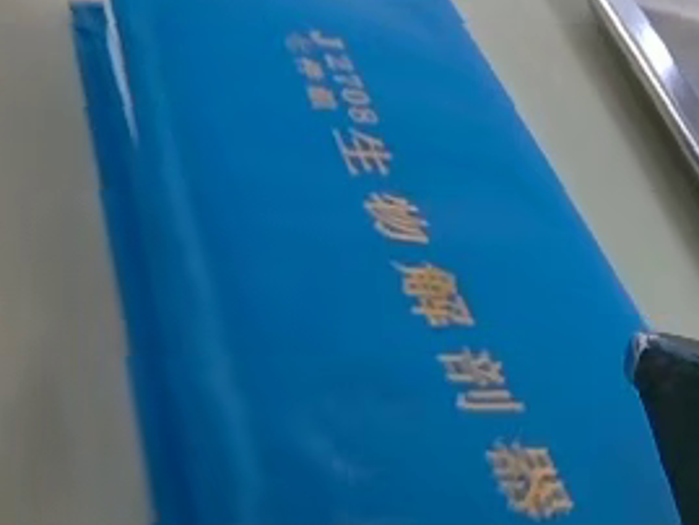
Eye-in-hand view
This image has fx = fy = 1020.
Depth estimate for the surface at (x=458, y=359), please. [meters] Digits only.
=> 0.148
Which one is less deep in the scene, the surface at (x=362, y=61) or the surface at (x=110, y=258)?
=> surface at (x=110, y=258)
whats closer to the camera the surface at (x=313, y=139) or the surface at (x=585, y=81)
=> surface at (x=313, y=139)
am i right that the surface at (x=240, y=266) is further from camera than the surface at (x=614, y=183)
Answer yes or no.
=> No.
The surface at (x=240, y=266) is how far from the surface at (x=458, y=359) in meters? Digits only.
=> 0.034
